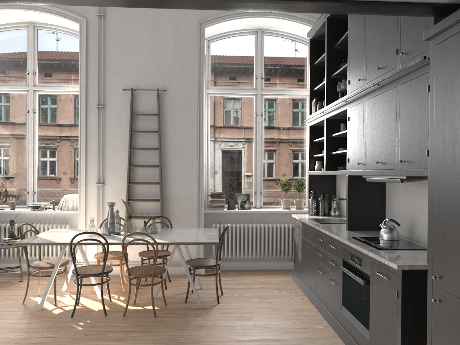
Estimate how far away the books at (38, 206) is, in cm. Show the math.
Edges: (28, 207), (46, 205)
Actual size ≈ 27.4 cm
Size in pixels = √((46 − 28)² + (207 − 205)²) = 18 px
Focal length ≈ 400 px
Distance = focal length × actual size / size in pixels = 400 × 27.4 / 18 = 608.9 cm
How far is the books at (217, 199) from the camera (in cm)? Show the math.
Edges: (209, 199), (224, 199)
Actual size ≈ 23.9 cm
Size in pixels = 224 − 209 = 15 px
Distance = focal length × actual size / size in pixels = 400 × 23.9 / 15 = 637.3 cm
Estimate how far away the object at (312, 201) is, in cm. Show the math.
Edges: (311, 190), (311, 215)
Actual size ≈ 36.1 cm
Size in pixels = 215 − 190 = 25 px
Distance = focal length × actual size / size in pixels = 400 × 36.1 / 25 = 577.6 cm
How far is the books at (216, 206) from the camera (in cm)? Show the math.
Edges: (208, 206), (225, 206)
Actual size ≈ 26.0 cm
Size in pixels = 225 − 208 = 17 px
Distance = focal length × actual size / size in pixels = 400 × 26.0 / 17 = 611.8 cm
